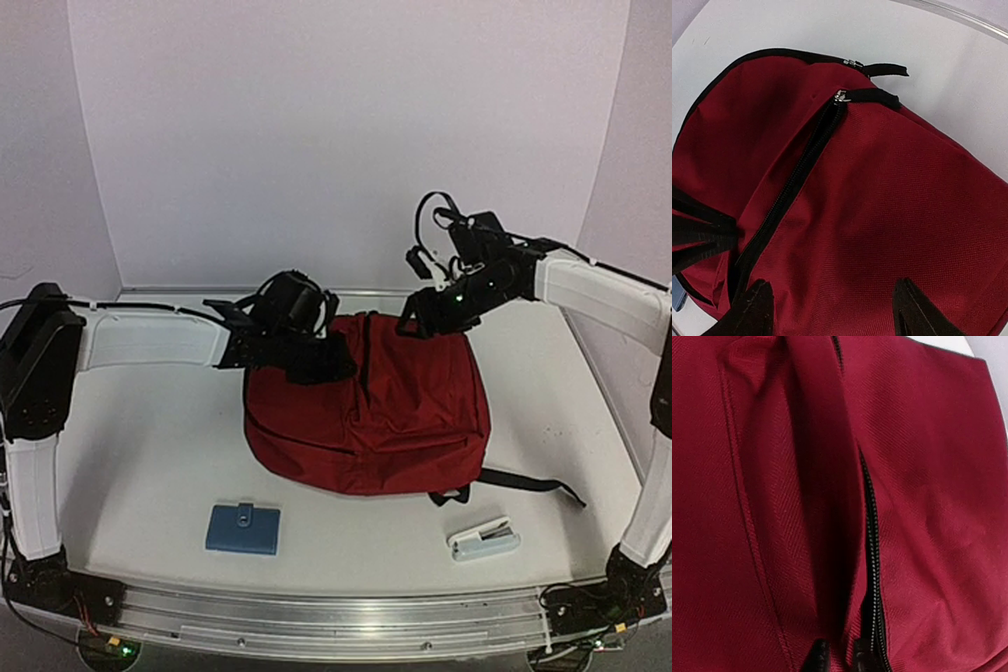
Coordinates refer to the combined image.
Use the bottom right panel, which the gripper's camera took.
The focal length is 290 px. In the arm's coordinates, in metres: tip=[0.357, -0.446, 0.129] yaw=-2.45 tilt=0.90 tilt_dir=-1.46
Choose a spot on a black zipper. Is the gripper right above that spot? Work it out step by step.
Black zipper: at (872, 558)
Going straight down, the gripper lands at: (819, 638)
Offset right in the picture ≈ 0.015 m
Offset up in the picture ≈ 0.033 m
Picture right, in the arm's axes = (cos(yaw), sin(yaw)) = (cos(-2.45), sin(-2.45)) = (-0.770, -0.638)
Picture up, in the arm's axes = (-sin(yaw), cos(yaw)) = (0.638, -0.770)
Move = offset right × picture right + offset up × picture up = 0.015 × (-0.770, -0.638) + 0.033 × (0.638, -0.770) = (0.010, -0.035) m
Goal = tip + move = (0.357, -0.446) + (0.010, -0.035) = (0.367, -0.481) m
Length of the move = √(0.010² + (-0.035)²) = 0.036 m
Lined up (within 0.02 m)? 0.036 ≥ 0.02, so no
